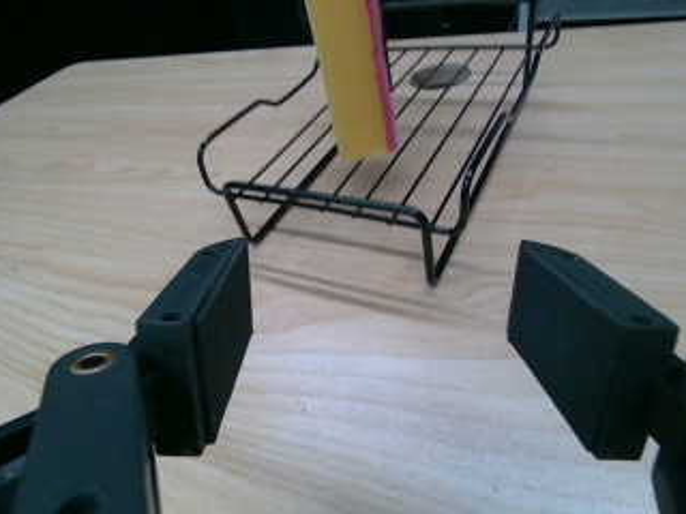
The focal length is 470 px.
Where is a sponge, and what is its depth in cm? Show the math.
Location: (363, 84)
Opposite edges: (324, 81), (387, 69)
Span in pixels = sqrt((387 - 324)**2 + (81 - 69)**2) = 64 px
Actual span ~ 2.9 cm
Distance from the camera = focal length * actual span / span in pixels = 470 * 2.9 / 64 = 21.3 cm
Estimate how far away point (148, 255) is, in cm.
28.2
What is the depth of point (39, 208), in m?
0.358
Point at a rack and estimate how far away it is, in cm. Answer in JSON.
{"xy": [449, 78], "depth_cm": 37.1}
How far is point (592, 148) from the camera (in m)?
0.268
